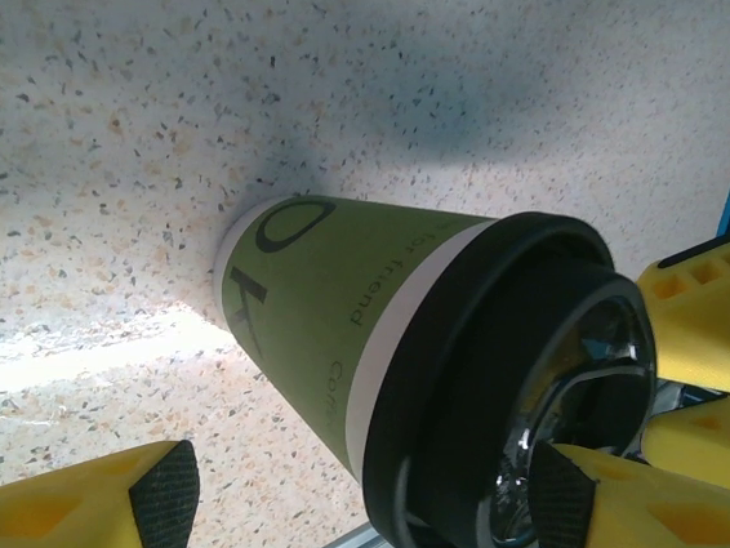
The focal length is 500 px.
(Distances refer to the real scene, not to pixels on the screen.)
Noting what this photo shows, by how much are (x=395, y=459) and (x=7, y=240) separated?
122 millimetres

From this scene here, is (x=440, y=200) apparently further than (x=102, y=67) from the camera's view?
Yes

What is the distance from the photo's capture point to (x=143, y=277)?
0.16 meters

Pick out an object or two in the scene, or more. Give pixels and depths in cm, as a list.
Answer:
- lid (459,399): 9.3 cm
- cup (330,298): 12.1 cm

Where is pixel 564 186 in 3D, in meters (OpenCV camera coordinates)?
(0.125, -0.055, 0.318)

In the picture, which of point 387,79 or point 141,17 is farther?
point 387,79

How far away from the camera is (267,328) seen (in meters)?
0.14

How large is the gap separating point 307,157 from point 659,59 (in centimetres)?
29.7

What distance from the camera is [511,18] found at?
0.24 meters

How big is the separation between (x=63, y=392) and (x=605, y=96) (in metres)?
0.33

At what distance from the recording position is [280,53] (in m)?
0.17

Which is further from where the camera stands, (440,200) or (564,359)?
(440,200)

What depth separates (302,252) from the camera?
14.0 centimetres

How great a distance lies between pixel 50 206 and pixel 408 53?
14.6cm

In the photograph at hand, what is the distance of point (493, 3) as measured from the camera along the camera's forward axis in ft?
0.76

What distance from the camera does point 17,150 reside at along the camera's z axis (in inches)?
5.21

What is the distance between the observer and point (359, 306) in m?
0.11

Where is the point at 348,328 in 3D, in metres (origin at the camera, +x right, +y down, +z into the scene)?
(-0.004, 0.012, 0.112)
